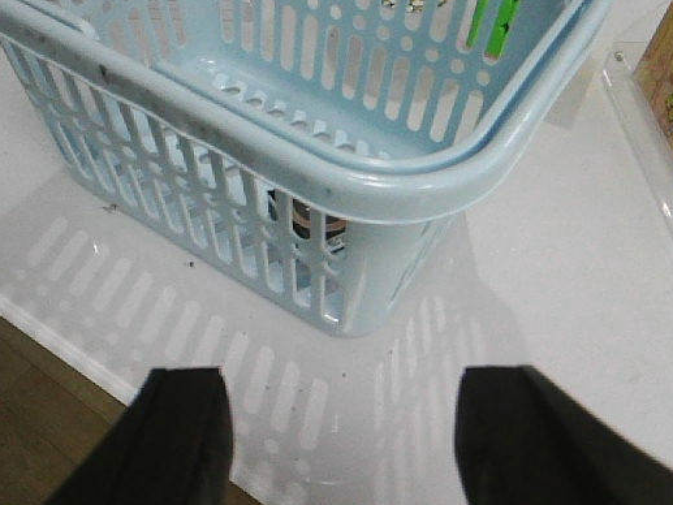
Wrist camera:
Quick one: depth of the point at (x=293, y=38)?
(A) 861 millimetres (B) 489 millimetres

B

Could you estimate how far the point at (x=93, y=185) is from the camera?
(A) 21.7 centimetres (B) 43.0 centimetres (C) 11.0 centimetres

B

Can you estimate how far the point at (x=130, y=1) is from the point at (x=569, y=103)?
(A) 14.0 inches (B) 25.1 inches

A

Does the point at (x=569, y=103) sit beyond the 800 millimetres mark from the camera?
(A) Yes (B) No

B

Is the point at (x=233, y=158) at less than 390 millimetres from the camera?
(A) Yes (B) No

A

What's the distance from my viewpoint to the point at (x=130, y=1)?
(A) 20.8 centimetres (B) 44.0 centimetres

B

